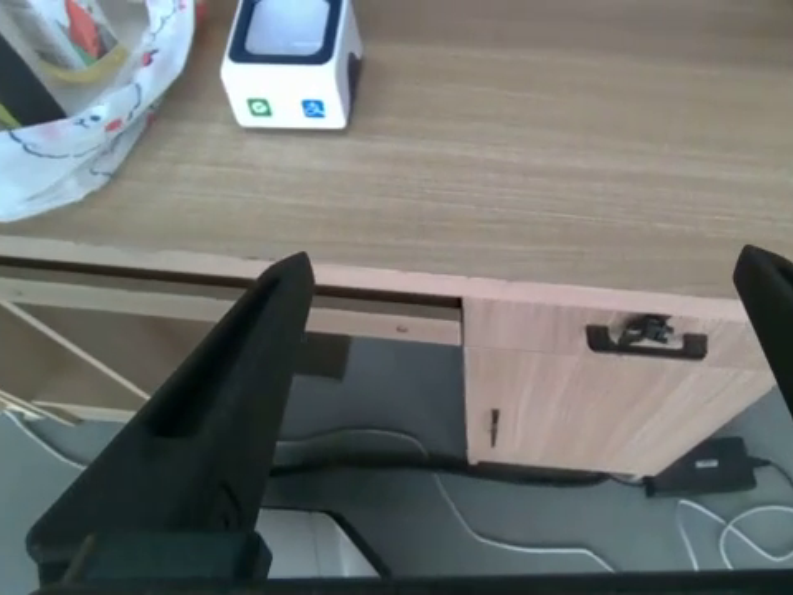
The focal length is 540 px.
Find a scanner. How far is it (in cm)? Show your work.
Pixel: (291, 60)
Edges: (222, 65), (359, 65)
Size in the image = 359 - 222 = 137 px
Physical size ≈ 11.2 cm
Distance from the camera = focal length × physical size / size in the image = 540 × 11.2 / 137 = 44.1 cm
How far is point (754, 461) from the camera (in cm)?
105.5
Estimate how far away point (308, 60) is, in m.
0.423
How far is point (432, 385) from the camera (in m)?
1.089
